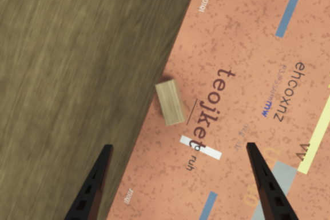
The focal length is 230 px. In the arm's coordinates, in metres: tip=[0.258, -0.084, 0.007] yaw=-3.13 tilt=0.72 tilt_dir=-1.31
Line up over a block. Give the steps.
Block: pixel (171, 102)
Where the gripper would land if lowered vertically: (199, 123)
Gap right in the image ≈ -0.025 m
Gap up in the image ≈ 0.021 m
Image right, in the arm's axes = (cos(yaw), sin(yaw)) = (cos(-3.13), sin(-3.13)) = (-1.000, -0.012)
Image up, in the arm's axes = (-sin(yaw), cos(yaw)) = (0.012, -1.000)
Move = gap right × image right + gap up × image up = -0.025 × (-1.000, -0.012) + 0.021 × (0.012, -1.000) = (0.025, -0.021) m
Target = tip + move = (0.258, -0.084) + (0.025, -0.021) = (0.283, -0.105) m
Distance to move = √(0.025² + (-0.021)²) = 0.033 m
Lined up already (within 0.02 m)? 0.033 ≥ 0.02, so no
